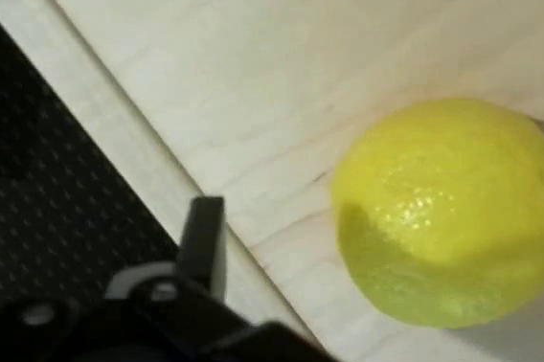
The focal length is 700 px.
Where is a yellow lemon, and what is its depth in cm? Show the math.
Location: (453, 184)
Endpoints: (440, 99), (472, 324)
Span in the image = √((472 − 440)² + (324 − 99)²) = 227 px
True span ≈ 6.9 cm
Distance from the camera = focal length × true span / span in the image = 700 × 6.9 / 227 = 21.3 cm
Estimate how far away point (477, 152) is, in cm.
20.2
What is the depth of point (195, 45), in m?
0.233
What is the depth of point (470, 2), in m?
0.229
